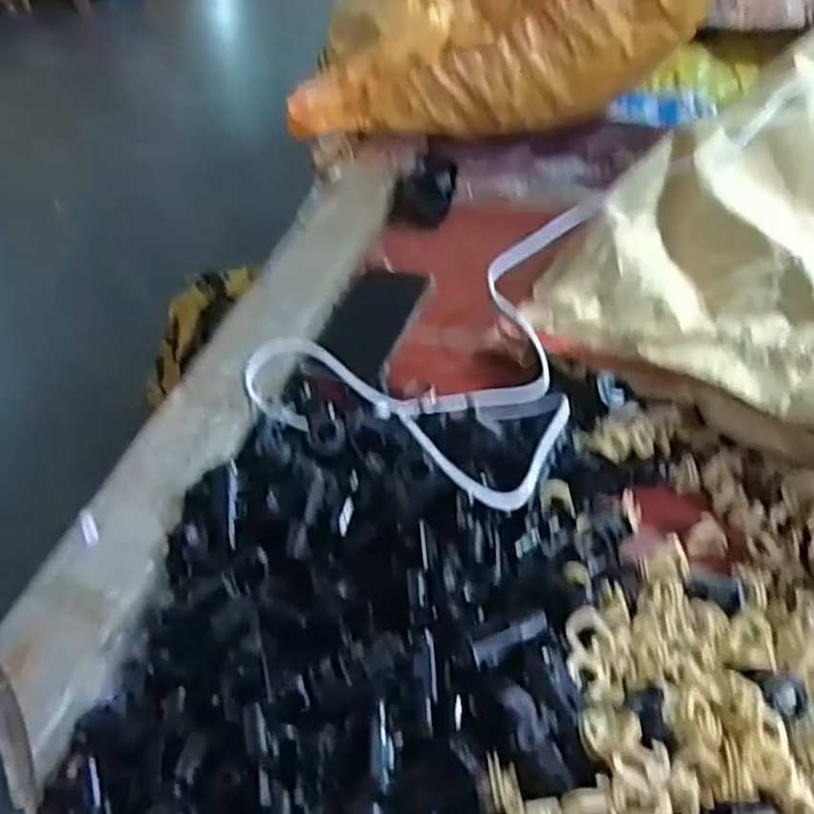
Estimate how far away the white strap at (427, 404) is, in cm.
62.6
